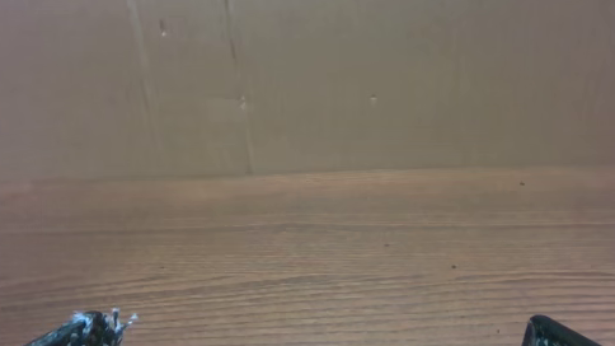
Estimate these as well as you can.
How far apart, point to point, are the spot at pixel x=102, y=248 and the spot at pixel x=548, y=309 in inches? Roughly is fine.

19

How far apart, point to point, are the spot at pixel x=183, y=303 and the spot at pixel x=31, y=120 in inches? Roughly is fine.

19

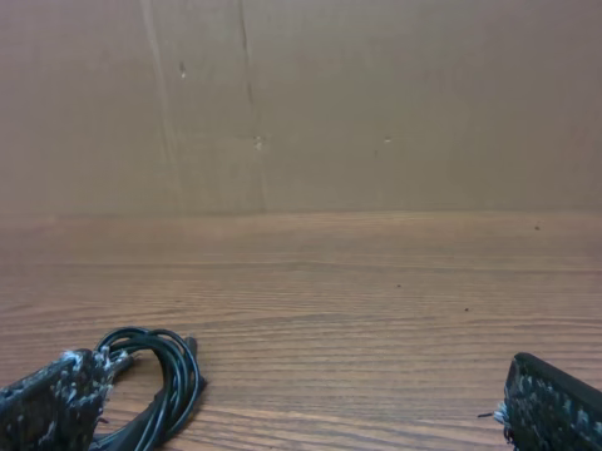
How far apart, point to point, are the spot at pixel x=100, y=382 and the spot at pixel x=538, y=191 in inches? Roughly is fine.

24

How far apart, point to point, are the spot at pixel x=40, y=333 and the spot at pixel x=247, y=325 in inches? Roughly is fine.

9

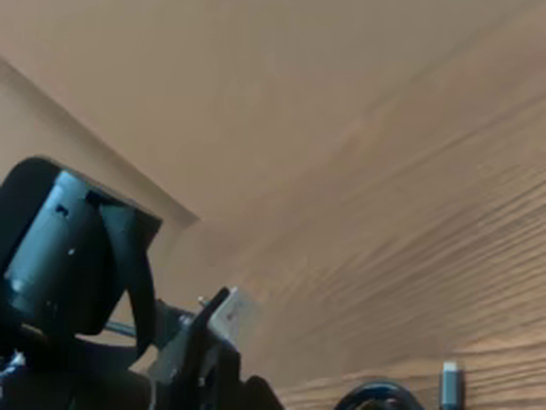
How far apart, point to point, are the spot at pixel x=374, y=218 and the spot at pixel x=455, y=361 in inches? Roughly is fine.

9

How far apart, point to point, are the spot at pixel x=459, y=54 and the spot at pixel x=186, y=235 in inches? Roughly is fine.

24

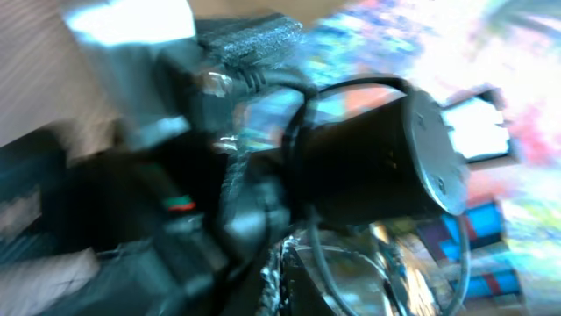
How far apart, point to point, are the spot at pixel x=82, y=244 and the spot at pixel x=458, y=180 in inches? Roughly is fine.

7

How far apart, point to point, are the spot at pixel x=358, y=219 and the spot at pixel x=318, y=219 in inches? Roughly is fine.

1

